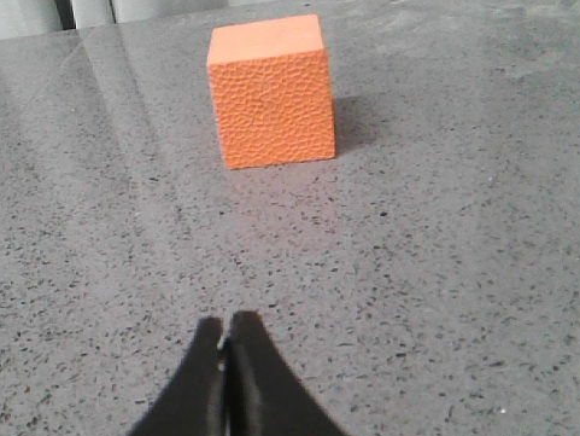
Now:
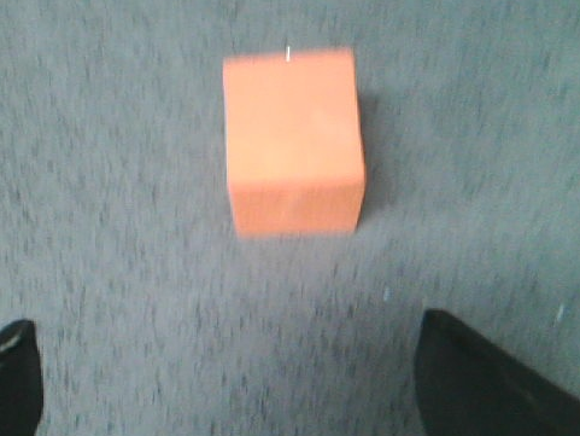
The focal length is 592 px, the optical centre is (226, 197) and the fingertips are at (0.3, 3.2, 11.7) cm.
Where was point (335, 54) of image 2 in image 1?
[304, 16]
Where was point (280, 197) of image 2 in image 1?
[254, 73]
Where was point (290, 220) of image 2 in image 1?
[270, 136]
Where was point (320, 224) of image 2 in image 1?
[299, 145]
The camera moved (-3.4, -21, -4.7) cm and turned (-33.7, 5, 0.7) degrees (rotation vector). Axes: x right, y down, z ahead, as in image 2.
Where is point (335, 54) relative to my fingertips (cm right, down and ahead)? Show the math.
In image 1: (304, 16)
Lens distortion: small
Corrected for the turn = (304, 16) rotated by (33.7, -5, -0.7) degrees = (270, -522)
Parallax in y = -522 − 54 = -576 px
Pixels from centre = -522 − 197 = -719 px
Depth = (focal length × move down − pixels from centre × move ahead) / parallax = (592 × (-21) − (-719) × (-4.7)) / (-576) = (-12432 − 3379.3) / (-576) = -15811.3 / (-576) = 27.5 cm
Right of the camera = (x − centre x) × depth / focal length = (335 − 226) × 27.5 / 592 = 5.1 cm
Down from the camera = (y − centre y) × depth / focal length = (54 − 197) × 27.5 / 592 = -6.6 cm
Offset = (right, down, depth) − fingertips = (5.1, -6.6, 27.5) − (0.3, 3.2, 11.7) = (4.8, -9.8, 15.8) cm
Between the fingers? no
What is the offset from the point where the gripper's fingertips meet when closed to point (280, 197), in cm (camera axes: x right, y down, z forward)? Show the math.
In image 1: (254, 73)
Lens distortion: small
Corrected for the turn = (254, 73) rotated by (33.7, -5, -0.7) degrees = (196, -406)
Parallax in y = -406 − 197 = -603 px
Pixels from centre = -406 − 197 = -603 px
Depth = (focal length × move down − pixels from centre × move ahead) / parallax = (592 × (-21) − (-603) × (-4.7)) / (-603) = (-12432 − 2834.1) / (-603) = -15266.1 / (-603) = 25.3 cm
Right of the camera = (x − centre x) × depth / focal length = (280 − 226) × 25.3 / 592 = 2.3 cm
Down from the camera = (y − centre y) × depth / focal length = (197 − 197) × 25.3 / 592 = 0.0 cm
Offset = (right, down, depth) − fingertips = (2.3, 0.0, 25.3) − (0.3, 3.2, 11.7) = (2.0, -3.2, 13.6) cm
Between the fingers? no
